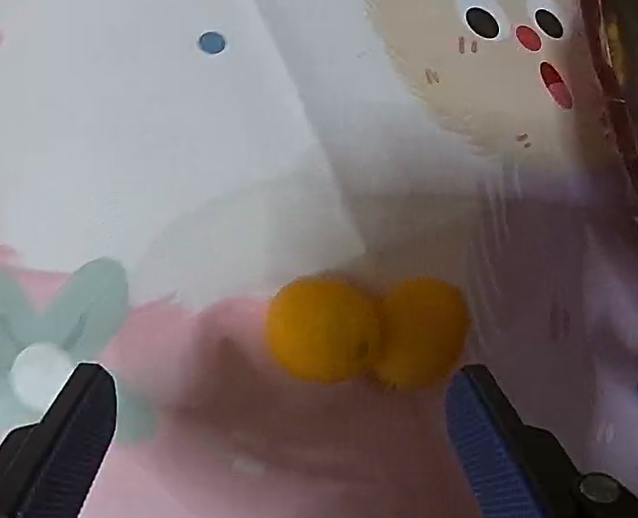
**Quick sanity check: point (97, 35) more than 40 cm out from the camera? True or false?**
False.

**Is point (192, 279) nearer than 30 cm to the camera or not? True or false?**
True.

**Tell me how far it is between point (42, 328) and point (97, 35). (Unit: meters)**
0.111 m.

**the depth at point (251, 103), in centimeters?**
19.8 cm.

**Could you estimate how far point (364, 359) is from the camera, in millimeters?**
161 mm.

